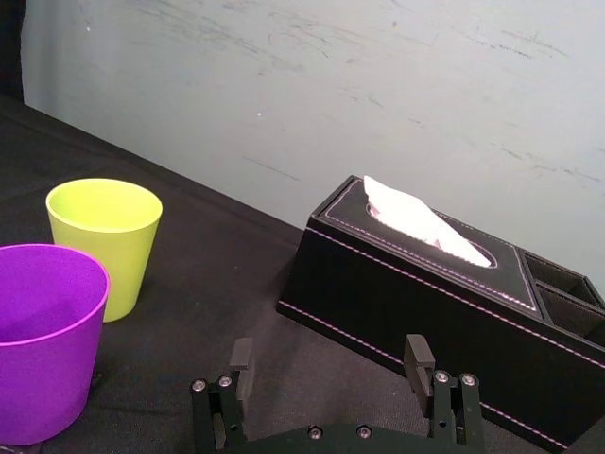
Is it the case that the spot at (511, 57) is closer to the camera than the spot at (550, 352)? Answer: no
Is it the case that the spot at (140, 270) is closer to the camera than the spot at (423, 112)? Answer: yes
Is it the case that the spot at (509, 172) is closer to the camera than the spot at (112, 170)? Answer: no
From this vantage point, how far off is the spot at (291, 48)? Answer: 61.9 centimetres
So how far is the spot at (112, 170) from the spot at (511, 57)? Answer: 55.4 centimetres
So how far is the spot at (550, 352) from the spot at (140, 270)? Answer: 27.7 centimetres
